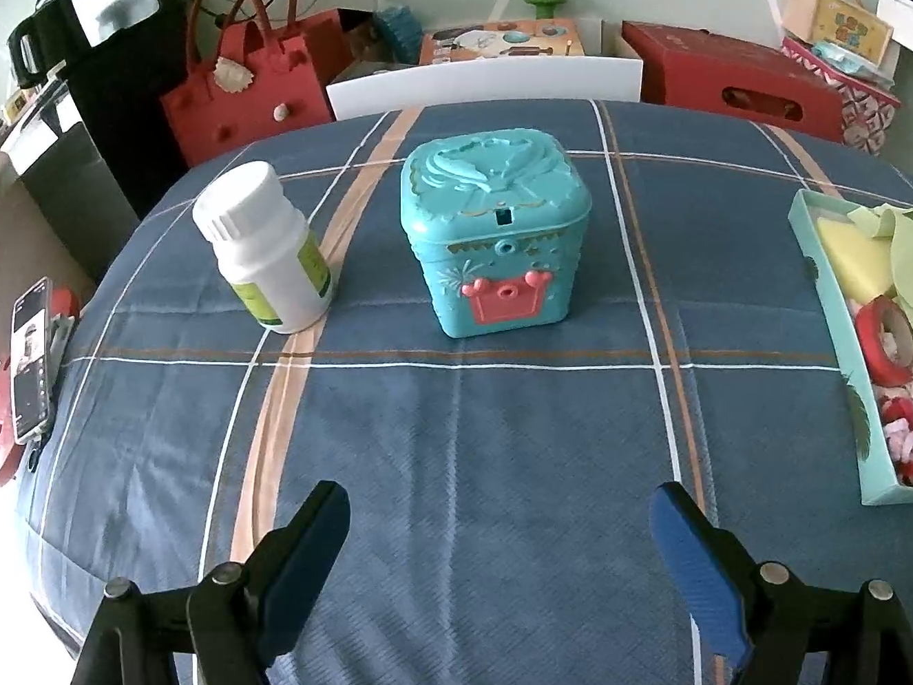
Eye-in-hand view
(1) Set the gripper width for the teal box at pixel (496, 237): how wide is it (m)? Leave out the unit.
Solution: 0.076
